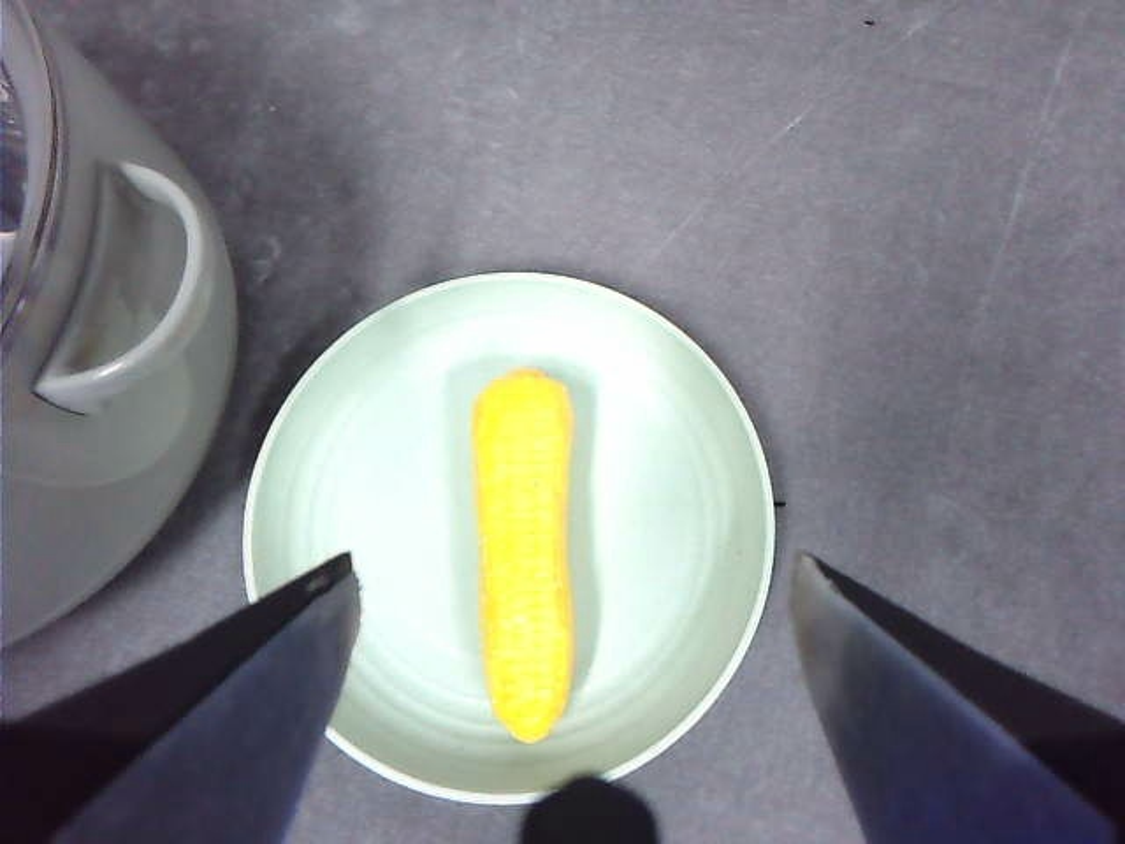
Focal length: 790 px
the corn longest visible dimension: 5 inches
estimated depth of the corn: 11 inches
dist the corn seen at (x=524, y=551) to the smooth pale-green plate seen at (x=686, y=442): 3 inches
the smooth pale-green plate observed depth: 13 inches
